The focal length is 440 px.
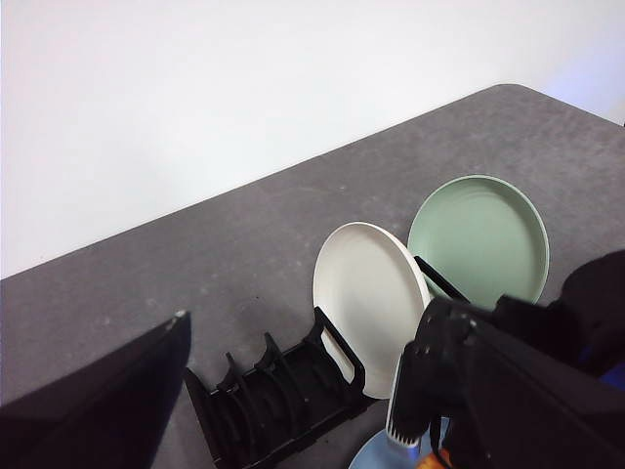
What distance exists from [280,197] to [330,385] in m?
0.418

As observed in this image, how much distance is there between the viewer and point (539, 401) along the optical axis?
88 mm

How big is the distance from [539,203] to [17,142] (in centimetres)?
83.7

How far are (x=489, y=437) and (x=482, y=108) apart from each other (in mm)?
1039

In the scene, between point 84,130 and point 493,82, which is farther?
point 493,82

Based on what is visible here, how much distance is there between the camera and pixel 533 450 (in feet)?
0.298

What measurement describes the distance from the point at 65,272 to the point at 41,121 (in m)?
0.252

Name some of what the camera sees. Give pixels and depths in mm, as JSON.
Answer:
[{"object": "cream-white plate", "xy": [366, 294], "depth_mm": 538}]

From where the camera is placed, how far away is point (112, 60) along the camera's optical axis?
2.163 feet

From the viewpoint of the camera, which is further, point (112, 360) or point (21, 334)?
point (21, 334)

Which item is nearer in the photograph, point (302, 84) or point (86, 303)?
point (86, 303)

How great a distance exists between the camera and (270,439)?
1.627 ft

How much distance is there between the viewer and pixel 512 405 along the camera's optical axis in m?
0.098

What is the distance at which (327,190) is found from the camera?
2.831ft

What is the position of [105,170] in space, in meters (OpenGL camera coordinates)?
(-0.359, 0.108, -0.747)

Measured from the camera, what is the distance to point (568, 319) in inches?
10.37

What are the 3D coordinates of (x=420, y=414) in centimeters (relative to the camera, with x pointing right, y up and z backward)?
(7.0, -12.5, -31.0)

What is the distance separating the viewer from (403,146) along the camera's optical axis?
94.7 centimetres
